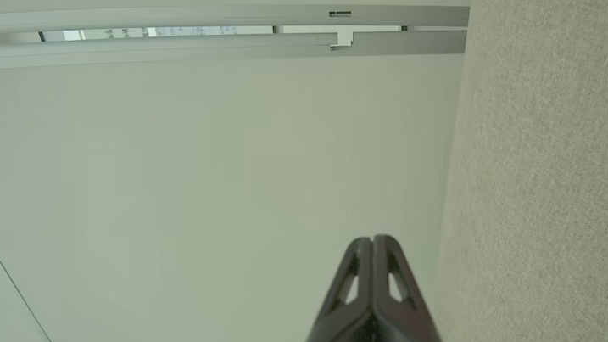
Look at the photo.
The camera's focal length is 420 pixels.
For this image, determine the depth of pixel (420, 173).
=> 82.1 cm.
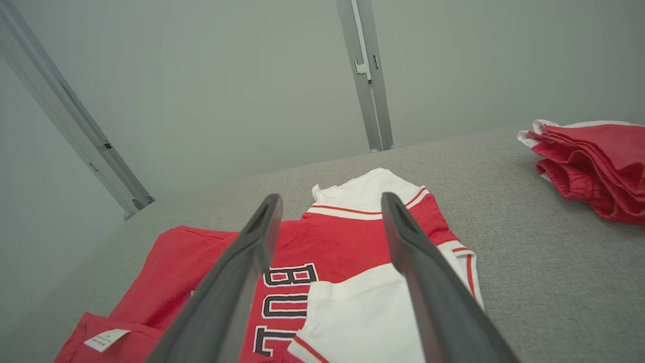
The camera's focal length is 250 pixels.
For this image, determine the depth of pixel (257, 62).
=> 70.6 cm.
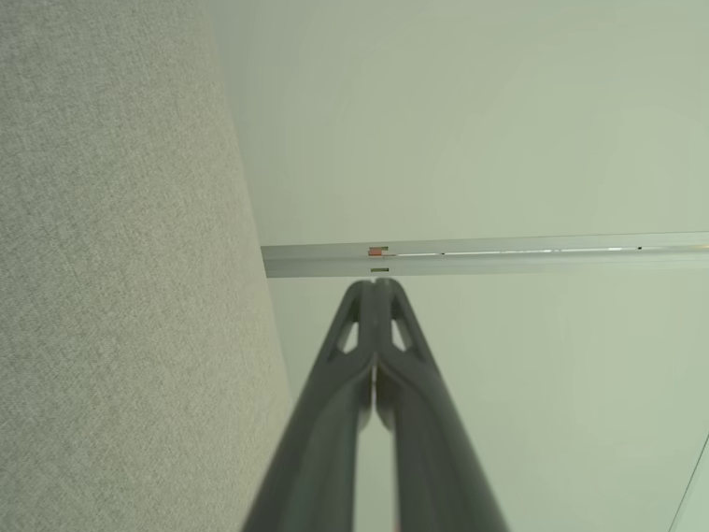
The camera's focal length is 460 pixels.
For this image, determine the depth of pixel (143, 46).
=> 26.3 cm.
